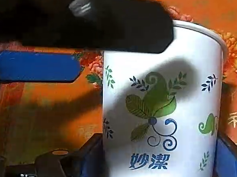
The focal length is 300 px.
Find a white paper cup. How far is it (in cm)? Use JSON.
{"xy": [161, 118], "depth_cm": 11.5}
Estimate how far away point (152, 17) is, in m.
0.094
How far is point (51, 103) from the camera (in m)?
0.228
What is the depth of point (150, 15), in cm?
9.3
